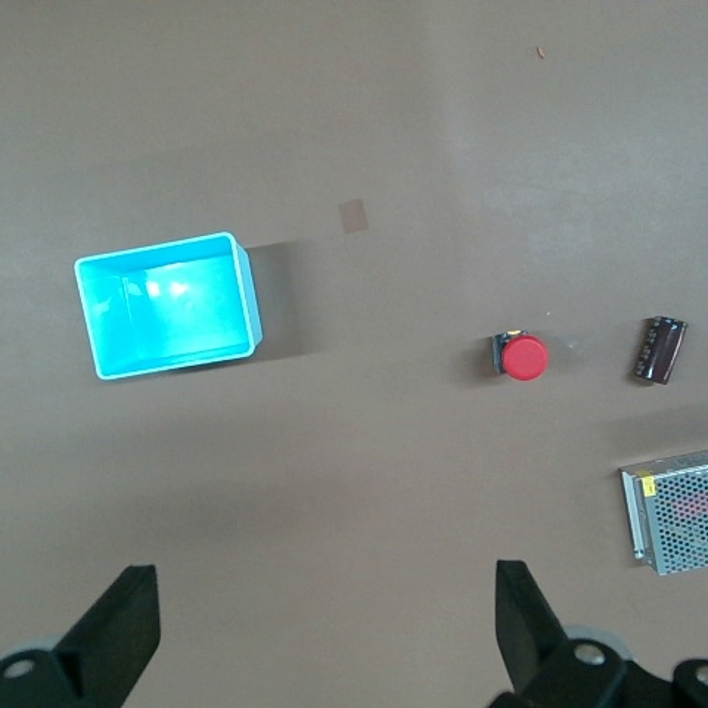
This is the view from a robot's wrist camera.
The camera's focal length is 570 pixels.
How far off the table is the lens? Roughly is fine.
about 563 mm
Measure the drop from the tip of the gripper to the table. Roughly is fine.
about 406 mm
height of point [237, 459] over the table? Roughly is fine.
about 0 mm
